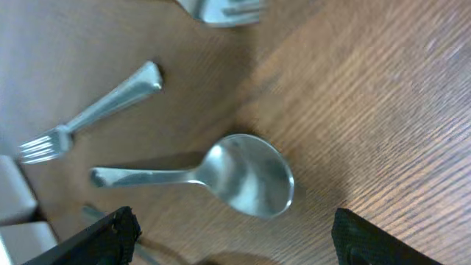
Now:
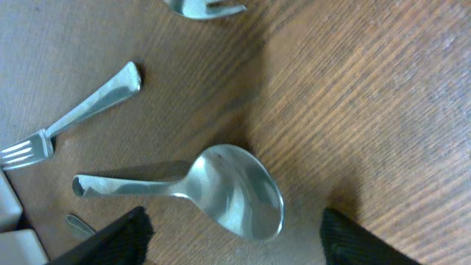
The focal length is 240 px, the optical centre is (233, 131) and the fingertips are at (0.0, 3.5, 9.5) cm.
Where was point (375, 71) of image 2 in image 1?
[370, 70]
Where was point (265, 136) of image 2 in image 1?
[275, 127]
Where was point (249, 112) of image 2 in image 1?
[261, 106]
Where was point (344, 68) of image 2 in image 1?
[343, 67]
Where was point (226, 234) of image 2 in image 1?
[237, 217]
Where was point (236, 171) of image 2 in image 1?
[251, 157]
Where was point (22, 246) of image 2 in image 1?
[34, 237]
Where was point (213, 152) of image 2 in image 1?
[229, 140]
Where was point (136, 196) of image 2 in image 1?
[152, 185]
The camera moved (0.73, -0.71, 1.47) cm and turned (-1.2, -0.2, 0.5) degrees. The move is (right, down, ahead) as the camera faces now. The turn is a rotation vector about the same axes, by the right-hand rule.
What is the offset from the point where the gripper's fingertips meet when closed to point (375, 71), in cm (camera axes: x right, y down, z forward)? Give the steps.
In image 1: (370, 70)
Lens distortion: small
Without the rotation = (370, 70) rotated by (1.2, 0.2, -0.5) degrees = (371, 63)
Disparity in y = 63 - 71 = -8 px, too small to triangulate
Depth by eye ≈ 8.3 cm
Right of the camera = (x - centre x) × depth / focal length = (375 - 233) × 8.3 / 240 = 4.9 cm
Down from the camera = (y - centre y) × depth / focal length = (71 - 131) × 8.3 / 240 = -2.1 cm
Offset = (right, down, depth) - fingertips = (4.9, -2.1, 8.3) - (0.0, 3.5, 9.5) = (4.9, -5.6, -1.2) cm
Is that point where the fingertips would close? no
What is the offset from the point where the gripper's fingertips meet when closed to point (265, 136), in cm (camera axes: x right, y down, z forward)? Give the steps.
In image 1: (275, 127)
Lens distortion: small
Without the rotation = (275, 127) rotated by (1.2, 0.2, -0.5) degrees = (276, 122)
Disparity in y = 122 - 136 = -14 px
Pixels from centre = 122 - 131 = -9 px
Depth = (focal length × move down - pixels from centre × move ahead) / disparity = (240 × (-0.71) - (-9) × 1.47) / (-14) = (-170.4 - (-13.23)) / (-14) = -157.17 / (-14) = 11.2 cm
Right of the camera = (x - centre x) × depth / focal length = (265 - 233) × 11.2 / 240 = 1.5 cm
Down from the camera = (y - centre y) × depth / focal length = (136 - 131) × 11.2 / 240 = 0.2 cm
Offset = (right, down, depth) - fingertips = (1.5, 0.2, 11.2) - (0.0, 3.5, 9.5) = (1.5, -3.3, 1.7) cm
Is that point where the fingertips would close? no
